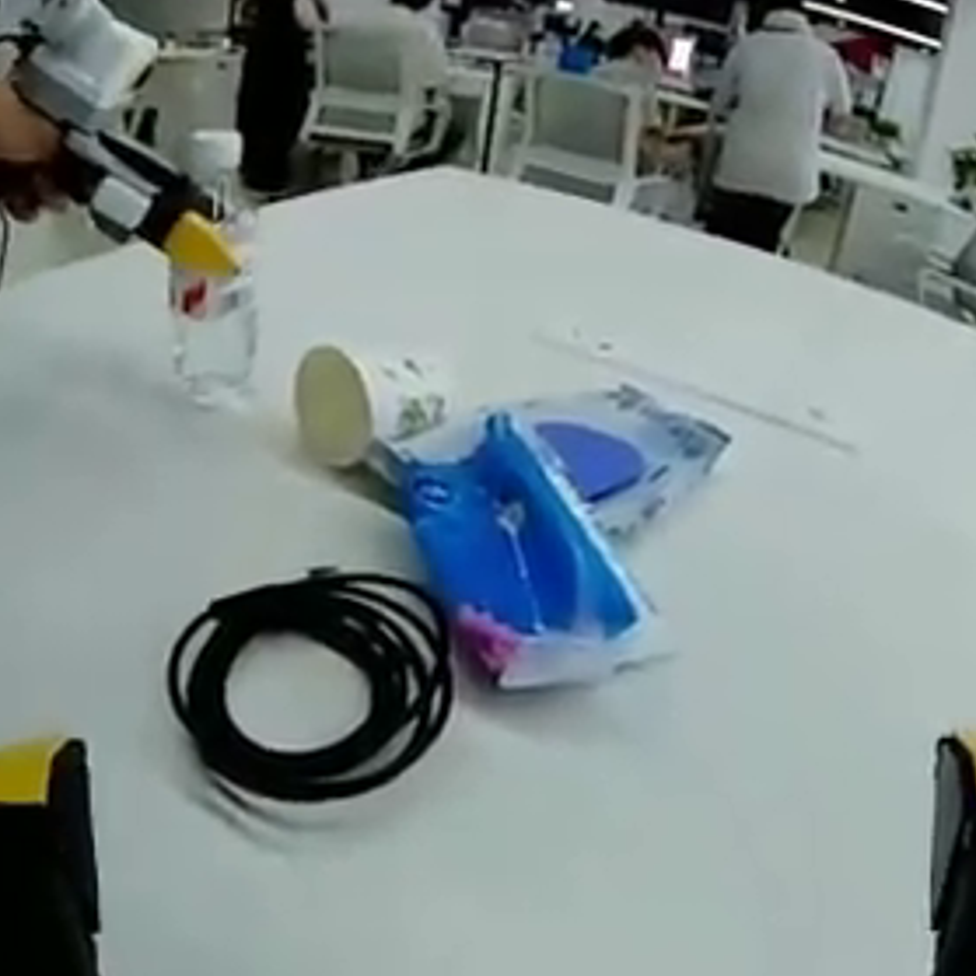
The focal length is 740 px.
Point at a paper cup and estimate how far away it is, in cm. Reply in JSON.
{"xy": [358, 400], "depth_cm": 40.3}
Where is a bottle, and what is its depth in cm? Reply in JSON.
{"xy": [218, 306], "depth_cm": 43.4}
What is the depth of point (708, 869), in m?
0.23
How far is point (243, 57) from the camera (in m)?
3.69
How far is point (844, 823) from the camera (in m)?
0.26
